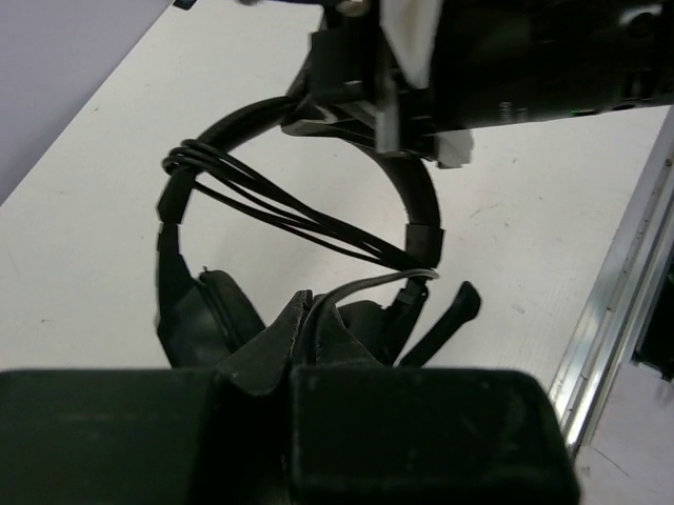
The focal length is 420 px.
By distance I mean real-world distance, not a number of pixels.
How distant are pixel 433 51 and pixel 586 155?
452 millimetres

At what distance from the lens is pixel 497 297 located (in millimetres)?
441

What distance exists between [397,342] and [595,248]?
32.7cm

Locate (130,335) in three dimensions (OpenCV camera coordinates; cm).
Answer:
(-23.1, 9.1, 47.8)

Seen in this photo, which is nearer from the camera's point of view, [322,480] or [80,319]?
[322,480]

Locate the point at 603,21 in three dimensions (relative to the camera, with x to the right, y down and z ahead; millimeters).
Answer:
(74, -63, 110)

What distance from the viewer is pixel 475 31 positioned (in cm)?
12.0

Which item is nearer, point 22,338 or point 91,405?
point 91,405

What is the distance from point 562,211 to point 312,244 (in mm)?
286

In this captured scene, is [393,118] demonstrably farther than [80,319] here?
No

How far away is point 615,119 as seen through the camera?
487mm

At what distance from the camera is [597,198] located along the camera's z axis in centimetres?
46.1

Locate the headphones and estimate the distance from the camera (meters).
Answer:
(177, 264), 0.193 meters

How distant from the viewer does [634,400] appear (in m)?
0.392

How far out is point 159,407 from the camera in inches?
1.27

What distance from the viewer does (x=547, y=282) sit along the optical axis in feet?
1.440

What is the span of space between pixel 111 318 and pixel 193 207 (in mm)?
164

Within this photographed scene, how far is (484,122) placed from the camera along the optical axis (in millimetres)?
139

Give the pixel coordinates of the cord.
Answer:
(374, 280)

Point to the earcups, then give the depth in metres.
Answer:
(209, 314), 0.193 metres
